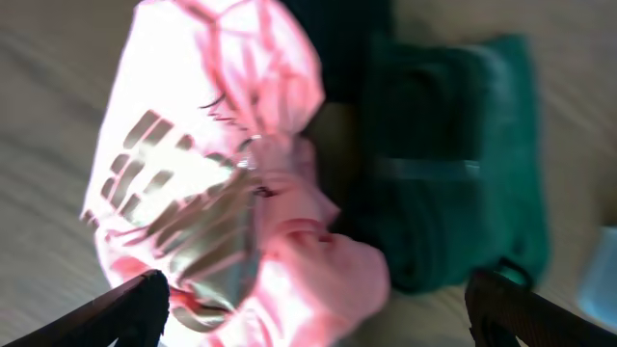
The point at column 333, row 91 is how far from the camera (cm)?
22.7 centimeters.
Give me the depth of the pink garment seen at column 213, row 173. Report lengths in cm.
18.5 centimeters.
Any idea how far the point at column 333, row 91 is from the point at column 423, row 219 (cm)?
10.9 centimeters.
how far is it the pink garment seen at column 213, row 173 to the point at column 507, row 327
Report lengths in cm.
15.6 centimeters.
